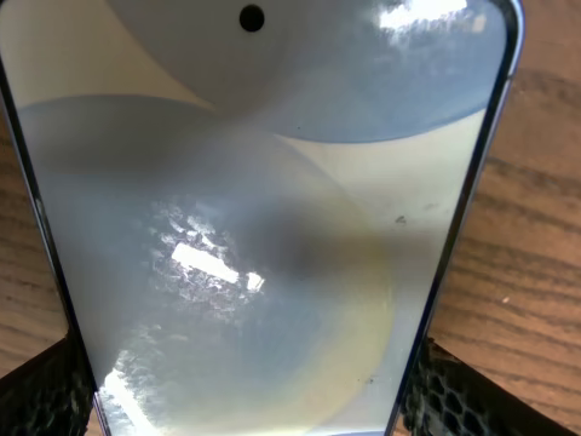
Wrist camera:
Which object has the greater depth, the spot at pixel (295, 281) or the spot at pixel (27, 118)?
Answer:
spot at pixel (295, 281)
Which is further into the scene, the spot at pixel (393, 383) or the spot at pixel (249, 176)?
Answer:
spot at pixel (393, 383)
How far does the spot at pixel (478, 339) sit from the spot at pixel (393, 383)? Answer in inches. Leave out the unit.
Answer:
1.0
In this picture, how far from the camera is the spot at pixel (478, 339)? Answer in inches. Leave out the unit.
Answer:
4.1
